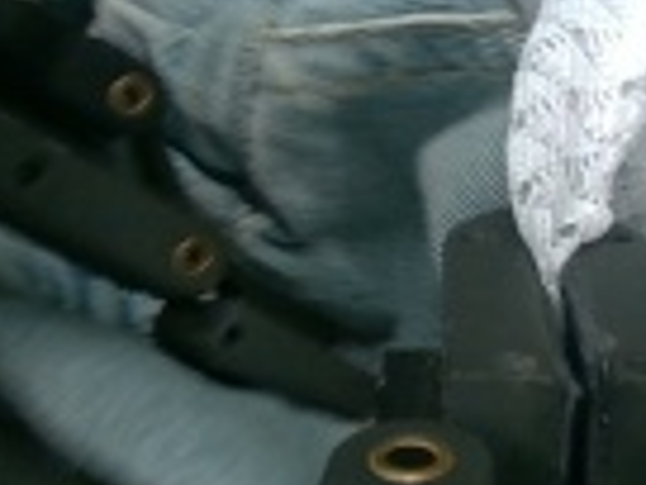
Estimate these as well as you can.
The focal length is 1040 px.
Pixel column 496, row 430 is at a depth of 75 millimetres.
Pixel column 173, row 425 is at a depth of 142 millimetres.
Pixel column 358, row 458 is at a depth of 69 millimetres.
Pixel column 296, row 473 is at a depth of 142 millimetres.
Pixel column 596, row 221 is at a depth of 94 millimetres.
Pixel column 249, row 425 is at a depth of 144 millimetres.
